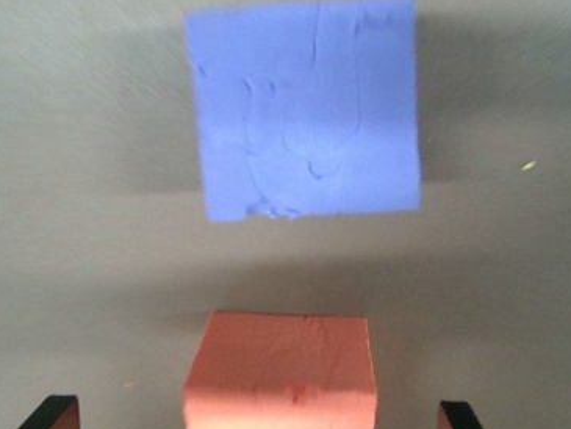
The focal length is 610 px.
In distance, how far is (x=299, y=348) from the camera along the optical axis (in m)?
0.220

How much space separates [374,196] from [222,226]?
8.3cm

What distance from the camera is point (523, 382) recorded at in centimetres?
24.8

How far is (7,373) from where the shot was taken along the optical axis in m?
0.257

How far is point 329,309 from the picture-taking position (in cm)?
24.4

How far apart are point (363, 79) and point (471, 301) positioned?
0.119 meters

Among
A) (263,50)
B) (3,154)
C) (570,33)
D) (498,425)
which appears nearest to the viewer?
(263,50)

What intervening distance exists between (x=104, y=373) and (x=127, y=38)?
0.136 m

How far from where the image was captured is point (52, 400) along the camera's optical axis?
0.481ft

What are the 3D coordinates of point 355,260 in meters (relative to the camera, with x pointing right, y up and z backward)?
(0.028, -0.018, -0.238)

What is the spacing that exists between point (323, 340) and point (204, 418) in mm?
53

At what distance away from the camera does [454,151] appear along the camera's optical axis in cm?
22.5

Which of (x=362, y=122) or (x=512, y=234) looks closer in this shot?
(x=362, y=122)

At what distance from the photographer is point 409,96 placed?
6.37 inches

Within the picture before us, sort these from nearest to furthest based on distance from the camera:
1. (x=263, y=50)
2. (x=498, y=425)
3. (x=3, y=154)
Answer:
(x=263, y=50) < (x=3, y=154) < (x=498, y=425)

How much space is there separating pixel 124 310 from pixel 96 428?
0.187 feet

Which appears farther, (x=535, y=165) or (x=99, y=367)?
(x=99, y=367)

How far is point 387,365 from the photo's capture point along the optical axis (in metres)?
0.249

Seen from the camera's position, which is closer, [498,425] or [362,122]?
[362,122]

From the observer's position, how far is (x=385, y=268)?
9.37 inches

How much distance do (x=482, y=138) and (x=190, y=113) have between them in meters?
0.109

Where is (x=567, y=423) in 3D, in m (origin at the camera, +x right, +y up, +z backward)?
(0.119, -0.088, -0.252)

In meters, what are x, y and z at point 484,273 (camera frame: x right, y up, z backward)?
(0.078, -0.023, -0.237)
